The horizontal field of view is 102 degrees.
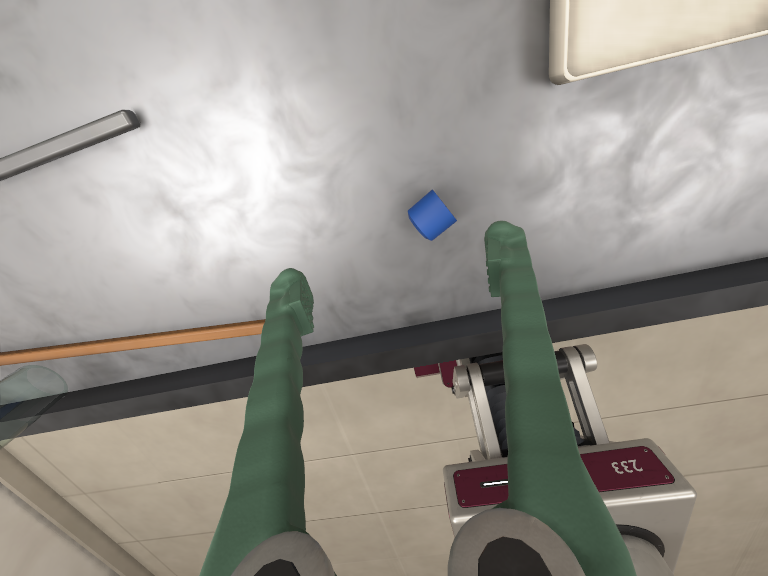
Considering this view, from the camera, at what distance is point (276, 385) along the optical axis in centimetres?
9.2

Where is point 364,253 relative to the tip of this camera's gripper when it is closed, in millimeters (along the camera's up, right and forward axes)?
(25, -27, 166)

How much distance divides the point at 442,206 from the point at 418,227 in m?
0.03

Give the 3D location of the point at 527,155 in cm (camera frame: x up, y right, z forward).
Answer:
(12.4, 13.4, 29.2)

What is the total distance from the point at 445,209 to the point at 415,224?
3.0 centimetres

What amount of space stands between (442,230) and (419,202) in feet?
0.11

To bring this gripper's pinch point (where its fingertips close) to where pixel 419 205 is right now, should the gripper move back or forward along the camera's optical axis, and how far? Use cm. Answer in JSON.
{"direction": "forward", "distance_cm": 11.6}

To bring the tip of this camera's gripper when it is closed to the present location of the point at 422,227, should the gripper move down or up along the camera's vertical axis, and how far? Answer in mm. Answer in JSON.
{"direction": "up", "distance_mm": 43}

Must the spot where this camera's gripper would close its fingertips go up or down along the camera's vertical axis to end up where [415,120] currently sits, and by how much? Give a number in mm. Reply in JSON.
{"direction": "up", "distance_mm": 138}

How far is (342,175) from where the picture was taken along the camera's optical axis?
0.30 metres

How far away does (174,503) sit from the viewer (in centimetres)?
205.3

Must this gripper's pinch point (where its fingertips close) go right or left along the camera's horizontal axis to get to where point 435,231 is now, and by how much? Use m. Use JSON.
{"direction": "right", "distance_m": 0.042}

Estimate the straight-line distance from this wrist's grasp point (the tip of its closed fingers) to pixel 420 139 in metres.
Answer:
0.17

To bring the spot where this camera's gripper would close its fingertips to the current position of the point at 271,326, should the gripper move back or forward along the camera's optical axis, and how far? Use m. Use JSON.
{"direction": "back", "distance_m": 0.046}

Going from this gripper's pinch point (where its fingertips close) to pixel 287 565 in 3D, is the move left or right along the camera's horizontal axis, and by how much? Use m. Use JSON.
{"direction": "left", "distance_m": 0.021}

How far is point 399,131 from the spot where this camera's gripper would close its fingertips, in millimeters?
172

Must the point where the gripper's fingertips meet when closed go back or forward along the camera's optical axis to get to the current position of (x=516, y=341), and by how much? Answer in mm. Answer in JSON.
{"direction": "back", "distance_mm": 89}

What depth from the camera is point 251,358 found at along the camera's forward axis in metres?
0.40

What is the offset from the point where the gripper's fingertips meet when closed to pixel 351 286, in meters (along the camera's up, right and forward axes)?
(-0.011, -0.043, 0.185)

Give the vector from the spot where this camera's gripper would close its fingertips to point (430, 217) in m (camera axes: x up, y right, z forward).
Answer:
(0.051, 0.036, 0.110)
